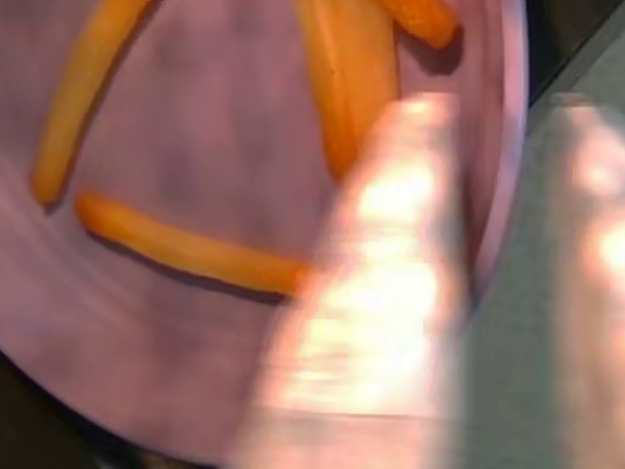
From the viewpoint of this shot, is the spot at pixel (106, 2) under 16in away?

Yes.

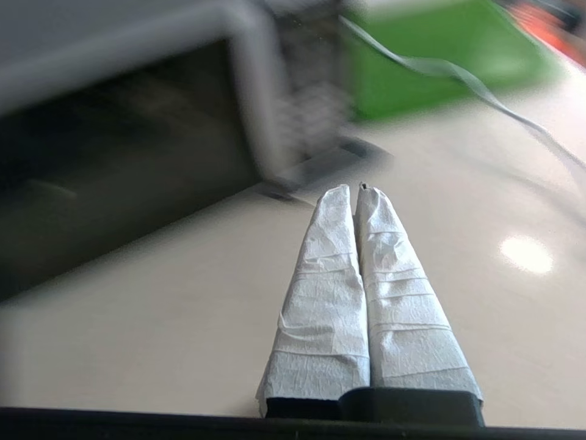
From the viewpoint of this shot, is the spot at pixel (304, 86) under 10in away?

No.

